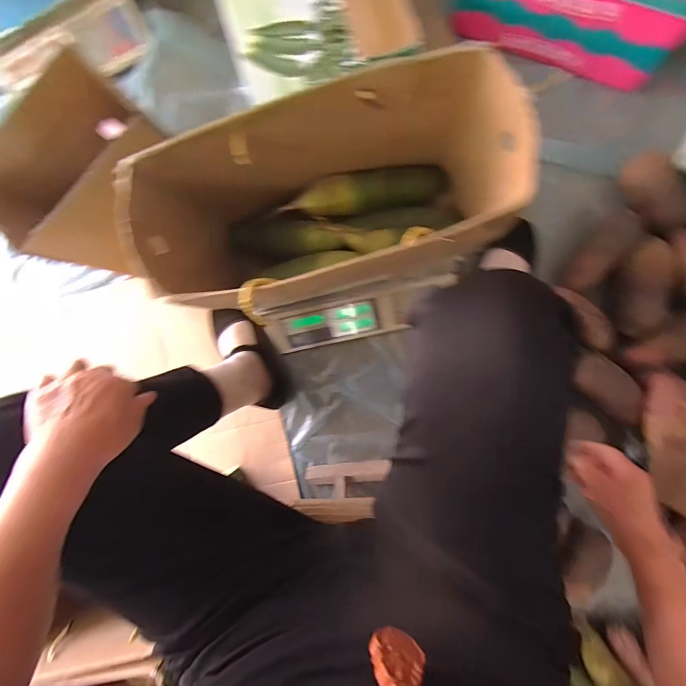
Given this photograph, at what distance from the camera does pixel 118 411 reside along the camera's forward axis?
0.338 meters

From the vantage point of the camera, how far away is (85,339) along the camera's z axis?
3.185 feet

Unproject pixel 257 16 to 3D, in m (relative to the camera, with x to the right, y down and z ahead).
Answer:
(-0.143, -0.543, 0.599)

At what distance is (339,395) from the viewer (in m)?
0.701

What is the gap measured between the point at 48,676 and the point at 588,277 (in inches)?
38.07

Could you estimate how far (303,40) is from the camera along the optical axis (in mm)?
554

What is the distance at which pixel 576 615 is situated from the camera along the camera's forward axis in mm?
643

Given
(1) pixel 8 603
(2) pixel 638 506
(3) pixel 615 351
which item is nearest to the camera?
(1) pixel 8 603

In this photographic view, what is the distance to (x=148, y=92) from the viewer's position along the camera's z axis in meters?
0.688

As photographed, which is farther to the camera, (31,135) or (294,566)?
(31,135)

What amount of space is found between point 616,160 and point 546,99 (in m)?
0.159

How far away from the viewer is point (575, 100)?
61.2 centimetres

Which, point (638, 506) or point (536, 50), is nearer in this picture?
point (638, 506)

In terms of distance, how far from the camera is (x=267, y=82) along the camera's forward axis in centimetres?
57.6

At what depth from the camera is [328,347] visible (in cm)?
68.4

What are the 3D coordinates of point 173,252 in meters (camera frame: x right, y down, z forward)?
(-0.205, -0.109, 0.435)

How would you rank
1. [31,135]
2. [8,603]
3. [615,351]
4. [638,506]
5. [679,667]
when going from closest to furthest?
[8,603], [679,667], [638,506], [31,135], [615,351]

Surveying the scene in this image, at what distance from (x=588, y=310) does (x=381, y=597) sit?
54.8cm

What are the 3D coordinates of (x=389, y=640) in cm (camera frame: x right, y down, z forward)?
(3.0, 19.6, 23.8)

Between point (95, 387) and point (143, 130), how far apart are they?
0.393 m

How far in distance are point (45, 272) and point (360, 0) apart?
2.590ft

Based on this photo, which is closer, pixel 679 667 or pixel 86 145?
pixel 679 667

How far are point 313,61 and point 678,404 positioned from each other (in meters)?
0.754
